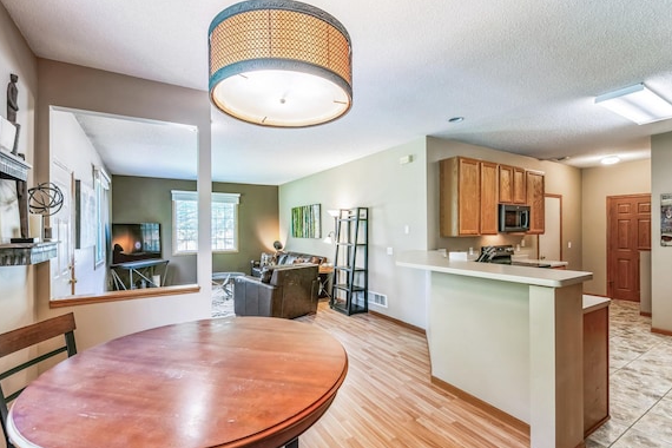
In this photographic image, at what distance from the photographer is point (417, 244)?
4.36 meters

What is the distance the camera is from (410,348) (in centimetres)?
370

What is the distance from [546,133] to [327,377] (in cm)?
441

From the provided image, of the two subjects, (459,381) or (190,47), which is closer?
(190,47)

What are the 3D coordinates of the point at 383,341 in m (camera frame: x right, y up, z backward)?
(0.59, -1.46, -3.94)

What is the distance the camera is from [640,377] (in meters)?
2.97

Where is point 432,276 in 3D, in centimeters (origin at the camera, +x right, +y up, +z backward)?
(85, -46, -281)

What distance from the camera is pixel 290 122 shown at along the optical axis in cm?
144

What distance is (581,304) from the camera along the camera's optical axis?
2021mm

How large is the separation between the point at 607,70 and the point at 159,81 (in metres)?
3.59

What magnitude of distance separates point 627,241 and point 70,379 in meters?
7.91

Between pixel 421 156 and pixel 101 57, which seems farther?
pixel 421 156

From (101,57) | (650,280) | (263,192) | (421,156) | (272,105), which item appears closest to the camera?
(272,105)

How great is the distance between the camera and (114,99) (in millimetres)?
2473

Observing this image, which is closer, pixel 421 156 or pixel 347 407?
pixel 347 407

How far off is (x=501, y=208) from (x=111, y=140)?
18.4 ft

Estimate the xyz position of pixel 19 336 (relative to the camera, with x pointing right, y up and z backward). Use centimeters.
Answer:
(-138, -49, -136)

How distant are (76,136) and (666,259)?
287 inches

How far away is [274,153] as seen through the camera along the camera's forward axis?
519 cm

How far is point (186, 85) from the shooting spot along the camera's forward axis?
2706 mm

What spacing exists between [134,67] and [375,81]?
1.88 m

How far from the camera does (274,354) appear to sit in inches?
54.7

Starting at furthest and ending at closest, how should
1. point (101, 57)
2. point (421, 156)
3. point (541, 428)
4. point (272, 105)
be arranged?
point (421, 156), point (101, 57), point (541, 428), point (272, 105)
